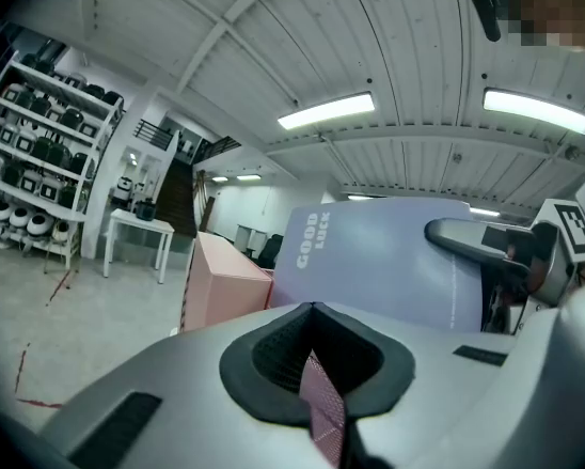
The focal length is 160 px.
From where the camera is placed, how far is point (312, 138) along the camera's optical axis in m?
2.44

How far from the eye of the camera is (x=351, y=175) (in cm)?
330.9

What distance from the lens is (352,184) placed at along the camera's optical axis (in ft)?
12.60

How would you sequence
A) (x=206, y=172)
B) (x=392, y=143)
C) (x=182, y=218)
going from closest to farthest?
(x=392, y=143) < (x=182, y=218) < (x=206, y=172)

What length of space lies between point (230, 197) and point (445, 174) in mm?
6266

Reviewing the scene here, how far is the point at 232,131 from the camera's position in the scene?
259.8 centimetres

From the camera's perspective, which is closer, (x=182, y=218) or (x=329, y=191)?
(x=329, y=191)

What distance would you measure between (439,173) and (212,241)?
11.300ft

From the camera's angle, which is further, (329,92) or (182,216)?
(182,216)

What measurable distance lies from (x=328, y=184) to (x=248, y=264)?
3778 mm

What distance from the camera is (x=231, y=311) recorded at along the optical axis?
136mm

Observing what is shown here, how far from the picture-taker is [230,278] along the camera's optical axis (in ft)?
0.44

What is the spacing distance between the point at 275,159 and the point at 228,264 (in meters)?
3.86

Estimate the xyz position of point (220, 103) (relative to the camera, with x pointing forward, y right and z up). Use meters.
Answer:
(2.137, -1.272, 2.171)

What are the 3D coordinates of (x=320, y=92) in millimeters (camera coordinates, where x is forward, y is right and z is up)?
(1525, 305, 1727)

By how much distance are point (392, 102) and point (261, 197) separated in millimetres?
4111

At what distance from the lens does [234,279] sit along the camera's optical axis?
0.14 m

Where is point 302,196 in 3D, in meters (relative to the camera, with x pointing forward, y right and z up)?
(3.934, 0.245, 0.961)

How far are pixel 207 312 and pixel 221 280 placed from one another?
0.03 m

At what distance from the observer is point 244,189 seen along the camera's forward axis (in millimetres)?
5305

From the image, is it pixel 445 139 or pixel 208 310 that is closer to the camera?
pixel 208 310

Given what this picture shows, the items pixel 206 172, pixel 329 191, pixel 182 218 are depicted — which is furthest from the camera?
pixel 206 172

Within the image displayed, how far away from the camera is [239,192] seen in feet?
17.88
